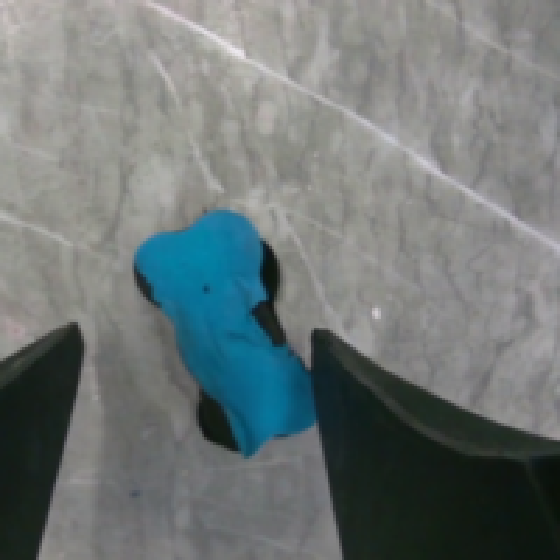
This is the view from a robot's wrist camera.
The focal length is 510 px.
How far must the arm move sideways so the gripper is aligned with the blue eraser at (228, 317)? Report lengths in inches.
0.4 inches to the right

